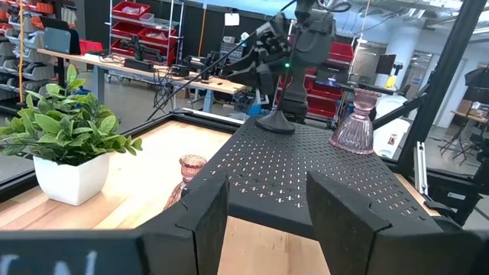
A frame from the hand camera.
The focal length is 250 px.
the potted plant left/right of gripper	left
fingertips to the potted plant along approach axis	0.181 m
